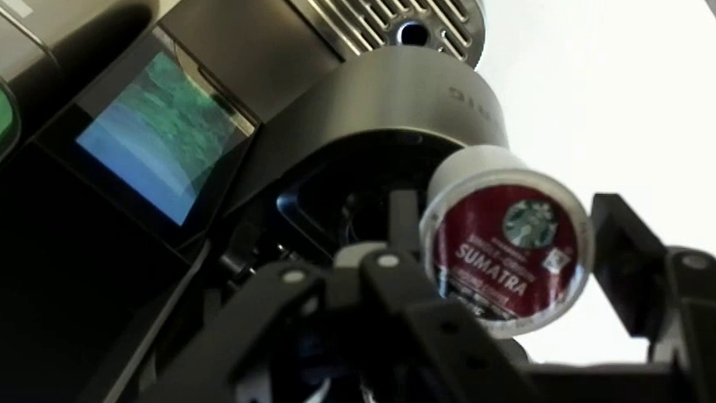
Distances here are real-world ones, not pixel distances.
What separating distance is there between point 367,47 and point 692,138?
320 mm

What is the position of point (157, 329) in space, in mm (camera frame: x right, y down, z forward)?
(-85, 54, 268)

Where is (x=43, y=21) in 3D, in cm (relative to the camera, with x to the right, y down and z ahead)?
(-20.4, -11.7, 40.1)

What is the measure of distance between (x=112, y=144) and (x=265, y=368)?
0.199 metres

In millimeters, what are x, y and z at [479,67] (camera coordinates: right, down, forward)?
(110, -122, 540)

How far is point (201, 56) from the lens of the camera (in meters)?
0.358

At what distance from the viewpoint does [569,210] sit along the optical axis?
155mm

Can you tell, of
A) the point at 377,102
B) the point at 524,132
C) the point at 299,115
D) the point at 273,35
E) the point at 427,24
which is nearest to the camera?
the point at 377,102

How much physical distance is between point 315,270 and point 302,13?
40.9 centimetres

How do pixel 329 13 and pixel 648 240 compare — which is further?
pixel 329 13

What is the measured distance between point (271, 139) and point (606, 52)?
1.107 feet

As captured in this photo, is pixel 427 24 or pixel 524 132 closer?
pixel 427 24

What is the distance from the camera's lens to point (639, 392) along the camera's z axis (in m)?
0.090

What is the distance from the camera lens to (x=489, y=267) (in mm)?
161

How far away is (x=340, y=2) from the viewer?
1.590 feet

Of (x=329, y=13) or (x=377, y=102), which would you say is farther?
(x=329, y=13)

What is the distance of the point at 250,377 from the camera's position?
0.095 m

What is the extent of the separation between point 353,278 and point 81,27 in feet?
1.250

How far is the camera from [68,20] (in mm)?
419

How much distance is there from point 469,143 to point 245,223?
111 millimetres

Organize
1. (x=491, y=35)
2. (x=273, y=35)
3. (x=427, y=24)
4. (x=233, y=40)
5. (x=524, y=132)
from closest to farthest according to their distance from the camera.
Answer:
(x=233, y=40), (x=273, y=35), (x=427, y=24), (x=491, y=35), (x=524, y=132)

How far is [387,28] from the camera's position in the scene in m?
0.490

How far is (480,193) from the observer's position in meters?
0.155
